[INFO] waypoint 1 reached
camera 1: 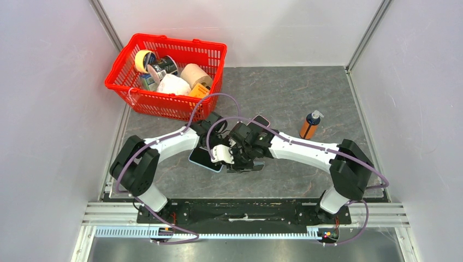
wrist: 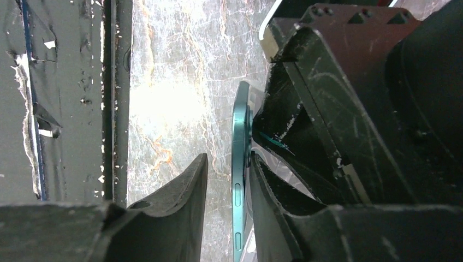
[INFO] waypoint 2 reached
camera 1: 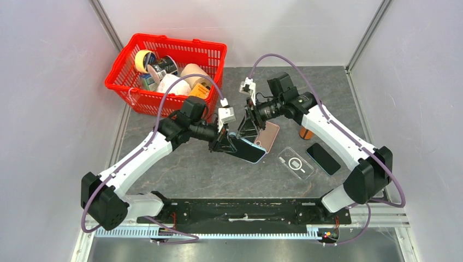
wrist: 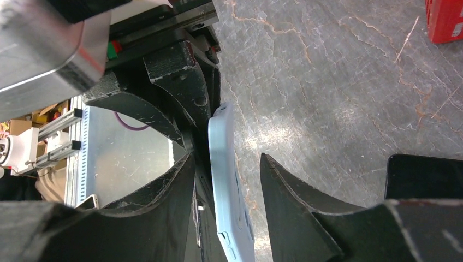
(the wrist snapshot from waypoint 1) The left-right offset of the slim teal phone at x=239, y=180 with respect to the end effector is 7 millimeters right.
